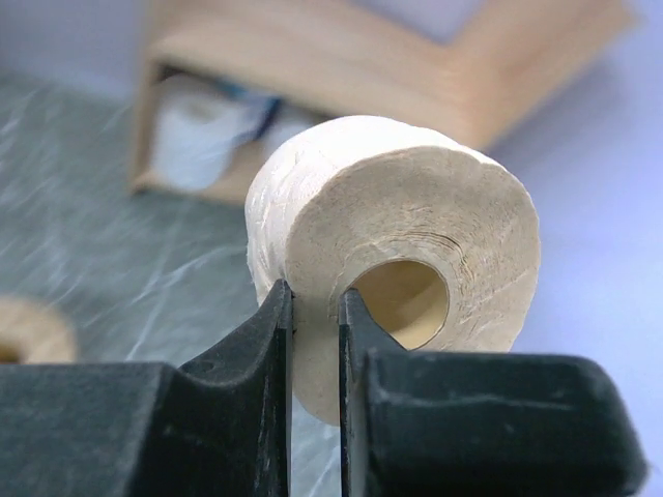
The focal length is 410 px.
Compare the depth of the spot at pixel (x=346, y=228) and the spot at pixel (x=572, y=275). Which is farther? the spot at pixel (x=572, y=275)
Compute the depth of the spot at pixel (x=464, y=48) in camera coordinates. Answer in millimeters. 574 mm
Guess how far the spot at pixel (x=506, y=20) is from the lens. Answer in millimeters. 511 mm
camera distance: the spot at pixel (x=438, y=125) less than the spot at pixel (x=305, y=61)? no
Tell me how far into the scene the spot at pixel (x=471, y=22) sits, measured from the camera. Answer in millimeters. 570 mm
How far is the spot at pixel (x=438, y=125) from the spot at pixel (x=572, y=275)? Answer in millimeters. 256 mm
